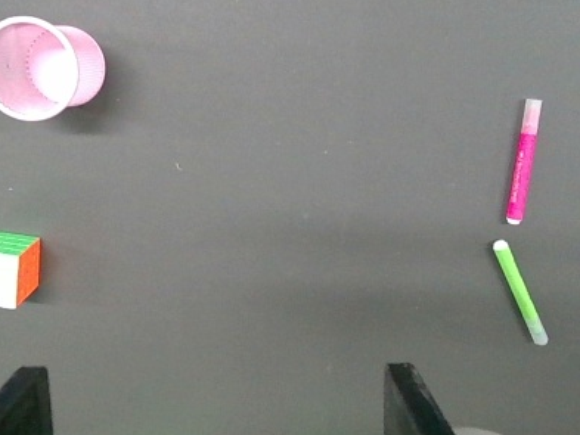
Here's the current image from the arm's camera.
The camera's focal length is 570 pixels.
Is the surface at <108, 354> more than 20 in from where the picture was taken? Yes
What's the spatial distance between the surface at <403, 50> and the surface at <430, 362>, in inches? Around 13.8 in
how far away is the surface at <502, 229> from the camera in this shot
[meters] Around 0.631 m
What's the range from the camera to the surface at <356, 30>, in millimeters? Around 571 mm
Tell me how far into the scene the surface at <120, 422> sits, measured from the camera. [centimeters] Around 68.8 cm
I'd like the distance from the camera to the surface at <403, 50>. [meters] Around 0.577 m
